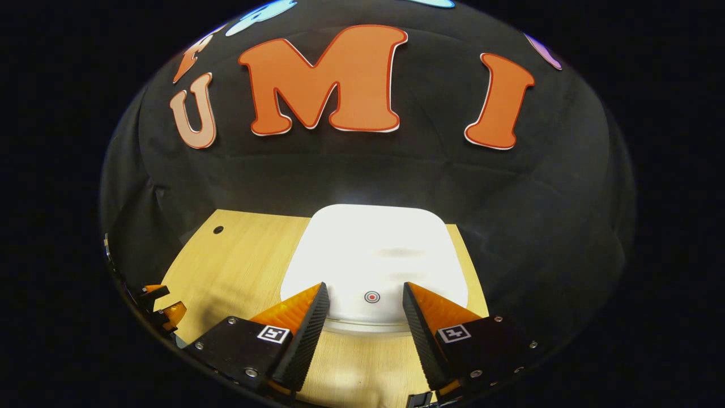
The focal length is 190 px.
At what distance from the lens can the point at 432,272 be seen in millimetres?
187

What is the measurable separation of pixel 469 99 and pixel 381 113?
19.8cm

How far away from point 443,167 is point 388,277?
0.368 metres

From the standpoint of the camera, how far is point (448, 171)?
43.5 centimetres

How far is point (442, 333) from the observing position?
62mm

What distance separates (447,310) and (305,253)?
0.174 meters

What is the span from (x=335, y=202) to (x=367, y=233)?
14.07 inches

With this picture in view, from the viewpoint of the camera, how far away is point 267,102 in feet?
0.986

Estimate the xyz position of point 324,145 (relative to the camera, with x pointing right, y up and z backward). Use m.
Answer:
(-0.093, 0.171, -0.408)

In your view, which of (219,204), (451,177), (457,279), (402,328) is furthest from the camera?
(219,204)

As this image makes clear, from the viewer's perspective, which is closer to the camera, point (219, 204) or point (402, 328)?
point (402, 328)

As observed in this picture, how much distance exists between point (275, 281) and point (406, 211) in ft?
1.464

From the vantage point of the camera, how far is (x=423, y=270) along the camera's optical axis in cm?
18.9

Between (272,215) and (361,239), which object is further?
(272,215)

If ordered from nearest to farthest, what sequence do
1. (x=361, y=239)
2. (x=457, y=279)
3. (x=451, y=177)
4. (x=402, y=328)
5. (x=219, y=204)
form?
(x=402, y=328) < (x=457, y=279) < (x=361, y=239) < (x=451, y=177) < (x=219, y=204)

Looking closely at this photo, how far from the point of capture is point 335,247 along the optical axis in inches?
8.73

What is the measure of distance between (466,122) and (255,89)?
0.481 metres

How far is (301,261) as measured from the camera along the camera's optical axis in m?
0.198

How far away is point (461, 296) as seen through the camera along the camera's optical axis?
0.155 metres

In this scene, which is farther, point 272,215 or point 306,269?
point 272,215

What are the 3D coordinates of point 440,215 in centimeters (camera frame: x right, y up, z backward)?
(26.8, -2.5, -59.0)

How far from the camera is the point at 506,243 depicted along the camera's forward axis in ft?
1.676

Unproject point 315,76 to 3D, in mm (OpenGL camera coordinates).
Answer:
(-95, 296, -258)
